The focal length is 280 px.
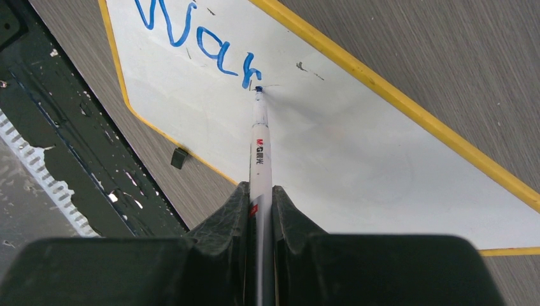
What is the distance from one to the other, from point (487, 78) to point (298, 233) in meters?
0.32

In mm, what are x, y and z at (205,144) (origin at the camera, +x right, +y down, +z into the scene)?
(-62, -12, 278)

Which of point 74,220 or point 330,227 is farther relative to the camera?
point 74,220

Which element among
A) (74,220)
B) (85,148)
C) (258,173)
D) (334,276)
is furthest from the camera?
(74,220)

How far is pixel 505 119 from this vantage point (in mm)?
294

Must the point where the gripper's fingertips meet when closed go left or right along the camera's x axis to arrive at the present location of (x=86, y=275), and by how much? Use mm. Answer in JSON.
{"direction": "left", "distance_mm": 18}

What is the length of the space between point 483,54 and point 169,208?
1.281 ft

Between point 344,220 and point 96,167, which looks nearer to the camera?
point 344,220

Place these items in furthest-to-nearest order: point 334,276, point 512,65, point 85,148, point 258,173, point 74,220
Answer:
point 74,220 > point 85,148 > point 512,65 > point 258,173 > point 334,276

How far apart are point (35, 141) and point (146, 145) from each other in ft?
0.45

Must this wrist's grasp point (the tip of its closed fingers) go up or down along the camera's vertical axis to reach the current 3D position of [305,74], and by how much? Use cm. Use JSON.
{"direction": "up", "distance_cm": 6.1}

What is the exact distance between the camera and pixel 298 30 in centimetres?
12.5

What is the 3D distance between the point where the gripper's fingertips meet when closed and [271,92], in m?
0.06

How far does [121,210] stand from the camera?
348 mm

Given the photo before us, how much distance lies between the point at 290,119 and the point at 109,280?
0.518 feet

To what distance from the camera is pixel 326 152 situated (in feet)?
0.62

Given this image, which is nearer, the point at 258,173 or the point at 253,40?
the point at 258,173

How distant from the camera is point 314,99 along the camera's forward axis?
0.15m

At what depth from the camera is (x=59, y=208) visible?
351 millimetres

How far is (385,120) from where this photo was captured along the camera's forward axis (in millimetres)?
139

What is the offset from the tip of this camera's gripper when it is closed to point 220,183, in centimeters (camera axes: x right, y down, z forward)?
(-5.3, 1.4, 18.3)

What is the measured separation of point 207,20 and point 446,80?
0.864 feet

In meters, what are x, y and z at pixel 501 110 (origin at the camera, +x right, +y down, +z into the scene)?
(0.252, -0.049, 0.293)

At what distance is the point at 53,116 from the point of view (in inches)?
12.76

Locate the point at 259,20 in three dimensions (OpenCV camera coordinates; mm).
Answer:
(-4, -66, 132)

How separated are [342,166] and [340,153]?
0.041ft

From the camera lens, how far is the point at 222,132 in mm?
243
